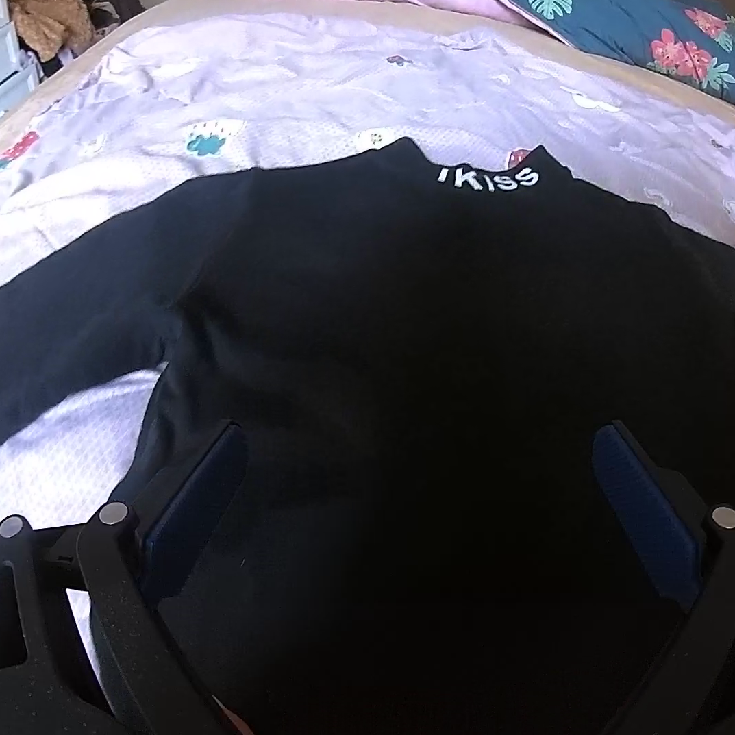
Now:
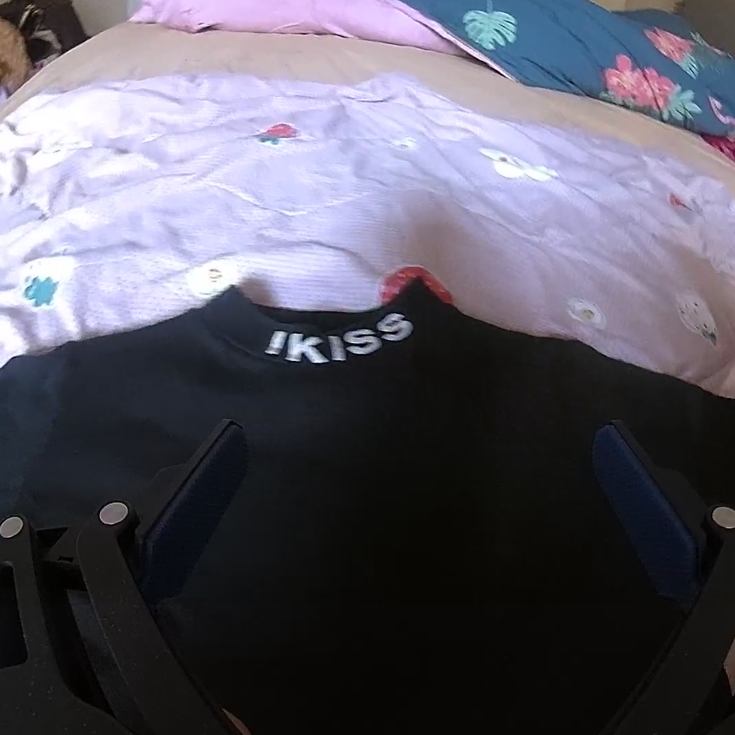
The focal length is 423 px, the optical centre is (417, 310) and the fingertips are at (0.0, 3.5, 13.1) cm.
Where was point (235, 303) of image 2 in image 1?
[407, 147]
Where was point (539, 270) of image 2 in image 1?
[618, 166]
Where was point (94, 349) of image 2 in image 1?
[280, 172]
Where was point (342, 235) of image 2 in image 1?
[471, 125]
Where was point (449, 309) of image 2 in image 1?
[565, 171]
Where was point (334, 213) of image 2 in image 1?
[461, 112]
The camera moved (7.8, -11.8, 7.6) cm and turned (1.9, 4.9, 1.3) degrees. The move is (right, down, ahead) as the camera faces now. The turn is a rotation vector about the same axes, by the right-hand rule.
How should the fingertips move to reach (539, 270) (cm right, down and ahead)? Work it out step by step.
In image 1: (618, 166)
Lens distortion: too large to triangulate
Depth ≈ 36.7 cm
Right of the camera ≈ 10.9 cm
Down from the camera ≈ -3.6 cm
From the fingertips = (right, down, depth) - fingertips = (10.9, -3.6, 36.7) - (0.0, 3.5, 13.1) = (10.9, -7.1, 23.6) cm
Between the fingers? no
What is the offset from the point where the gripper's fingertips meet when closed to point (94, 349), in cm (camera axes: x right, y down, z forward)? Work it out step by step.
In image 1: (280, 172)
Lens distortion: too large to triangulate
Depth ≈ 21.5 cm
Right of the camera ≈ -21.0 cm
Down from the camera ≈ 2.5 cm
From the fingertips = (right, down, depth) - fingertips = (-21.0, 2.5, 21.5) - (0.0, 3.5, 13.1) = (-21.0, -1.0, 8.4) cm
Between the fingers? no
